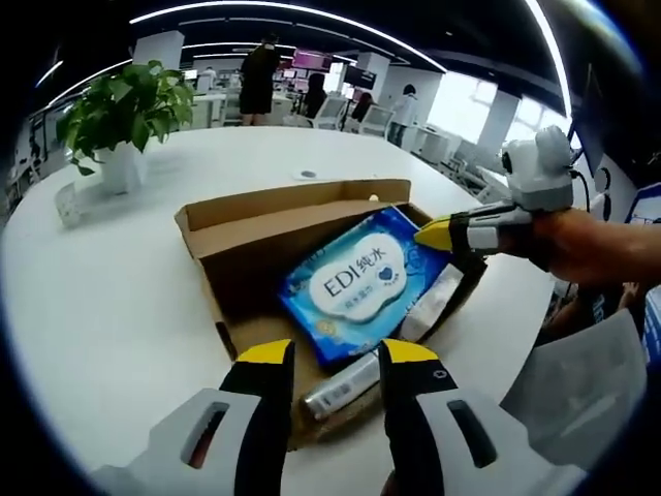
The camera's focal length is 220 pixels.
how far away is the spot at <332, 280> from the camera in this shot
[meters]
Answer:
0.21
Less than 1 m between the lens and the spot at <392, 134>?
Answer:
Nope
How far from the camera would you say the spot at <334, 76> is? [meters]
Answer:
4.39
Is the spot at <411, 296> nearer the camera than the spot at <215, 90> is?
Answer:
Yep
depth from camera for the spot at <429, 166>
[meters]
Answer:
0.93
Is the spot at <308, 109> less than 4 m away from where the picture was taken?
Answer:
Yep
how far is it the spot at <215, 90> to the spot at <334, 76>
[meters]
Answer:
2.98
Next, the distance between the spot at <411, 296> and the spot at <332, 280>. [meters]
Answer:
0.08
